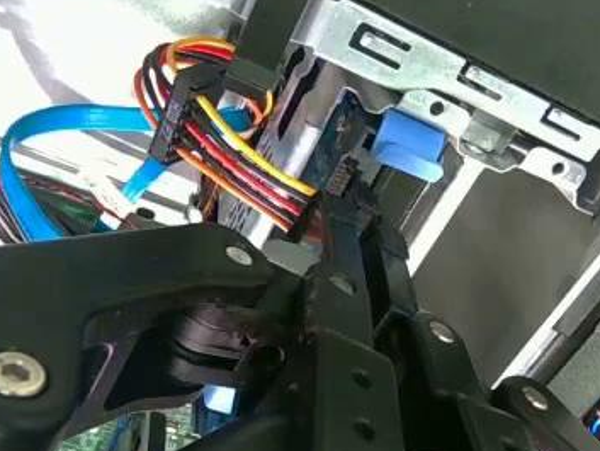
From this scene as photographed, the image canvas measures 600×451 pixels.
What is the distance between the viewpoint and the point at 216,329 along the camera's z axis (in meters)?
0.11

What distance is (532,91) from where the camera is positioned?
0.465ft

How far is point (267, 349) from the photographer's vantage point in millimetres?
113

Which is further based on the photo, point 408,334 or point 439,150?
point 439,150

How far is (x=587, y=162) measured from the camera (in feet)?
0.54

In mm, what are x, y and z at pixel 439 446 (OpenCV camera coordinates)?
(21, 33, 98)

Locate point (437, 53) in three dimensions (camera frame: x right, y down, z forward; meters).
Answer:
(0.028, -0.034, 0.138)

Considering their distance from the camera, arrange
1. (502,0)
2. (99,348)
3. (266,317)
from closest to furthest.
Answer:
(99,348)
(266,317)
(502,0)

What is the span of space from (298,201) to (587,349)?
3.40 inches

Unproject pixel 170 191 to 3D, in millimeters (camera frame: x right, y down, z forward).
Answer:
(-62, -16, 329)

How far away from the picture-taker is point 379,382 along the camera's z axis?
0.303ft

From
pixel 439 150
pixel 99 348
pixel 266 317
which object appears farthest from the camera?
pixel 439 150

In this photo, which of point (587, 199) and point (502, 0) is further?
point (587, 199)

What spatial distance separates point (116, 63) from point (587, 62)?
0.715ft

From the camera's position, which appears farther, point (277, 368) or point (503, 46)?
point (503, 46)

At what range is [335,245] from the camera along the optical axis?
13.6 centimetres

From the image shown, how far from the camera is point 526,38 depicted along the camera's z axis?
0.441ft

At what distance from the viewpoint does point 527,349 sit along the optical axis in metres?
0.18

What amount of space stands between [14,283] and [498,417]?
6.9cm

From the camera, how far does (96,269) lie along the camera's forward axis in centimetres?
9.0

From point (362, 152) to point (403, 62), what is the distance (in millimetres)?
30

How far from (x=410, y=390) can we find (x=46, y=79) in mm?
248

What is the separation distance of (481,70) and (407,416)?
7.3 centimetres
